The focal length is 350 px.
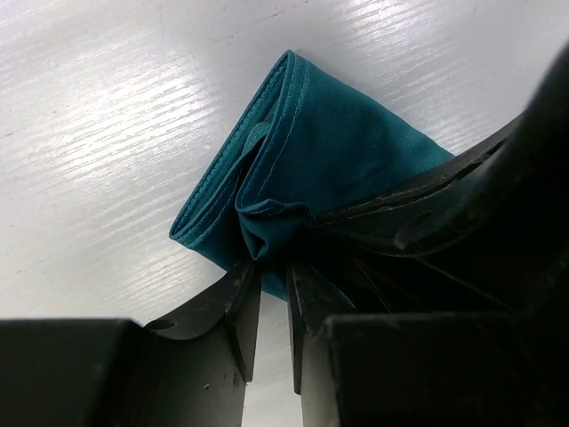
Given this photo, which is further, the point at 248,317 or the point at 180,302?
the point at 180,302

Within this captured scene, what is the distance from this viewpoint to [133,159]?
13.4 centimetres

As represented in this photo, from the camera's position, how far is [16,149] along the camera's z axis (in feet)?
0.420

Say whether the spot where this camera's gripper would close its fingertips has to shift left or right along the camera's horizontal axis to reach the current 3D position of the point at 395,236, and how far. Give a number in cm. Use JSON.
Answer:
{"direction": "right", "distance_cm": 2.8}

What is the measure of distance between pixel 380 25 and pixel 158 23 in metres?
0.081

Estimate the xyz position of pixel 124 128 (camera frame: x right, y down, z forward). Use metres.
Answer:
(-0.062, -0.034, 0.130)

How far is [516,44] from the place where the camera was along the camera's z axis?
13.8 centimetres

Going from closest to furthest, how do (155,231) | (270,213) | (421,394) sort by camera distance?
(421,394)
(270,213)
(155,231)

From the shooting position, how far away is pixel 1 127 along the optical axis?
12.5 cm

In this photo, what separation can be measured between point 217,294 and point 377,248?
45mm

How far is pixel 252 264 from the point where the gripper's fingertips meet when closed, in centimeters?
2.6

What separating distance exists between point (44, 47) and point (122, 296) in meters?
0.100

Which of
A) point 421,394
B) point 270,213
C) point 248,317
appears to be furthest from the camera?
point 270,213

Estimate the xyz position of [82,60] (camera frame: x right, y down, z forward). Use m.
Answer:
(-0.072, -0.056, 0.122)

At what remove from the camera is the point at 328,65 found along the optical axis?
5.20 inches

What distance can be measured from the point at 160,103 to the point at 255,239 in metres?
0.062

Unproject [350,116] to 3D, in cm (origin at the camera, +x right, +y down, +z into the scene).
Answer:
(2.3, -3.6, 12.5)

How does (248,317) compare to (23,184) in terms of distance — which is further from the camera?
(23,184)

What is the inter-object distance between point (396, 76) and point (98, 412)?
142 mm

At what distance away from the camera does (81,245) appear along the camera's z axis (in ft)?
0.467

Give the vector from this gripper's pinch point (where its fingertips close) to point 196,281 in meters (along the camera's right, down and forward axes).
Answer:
(-0.034, 0.012, 0.004)

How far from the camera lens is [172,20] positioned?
0.397 feet

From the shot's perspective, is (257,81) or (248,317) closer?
(248,317)

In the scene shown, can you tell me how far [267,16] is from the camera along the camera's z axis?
0.408 ft

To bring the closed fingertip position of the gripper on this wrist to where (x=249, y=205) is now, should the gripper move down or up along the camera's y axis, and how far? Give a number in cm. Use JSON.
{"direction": "up", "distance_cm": 2.1}

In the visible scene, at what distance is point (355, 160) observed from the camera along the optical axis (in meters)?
0.130

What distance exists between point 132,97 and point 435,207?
114mm
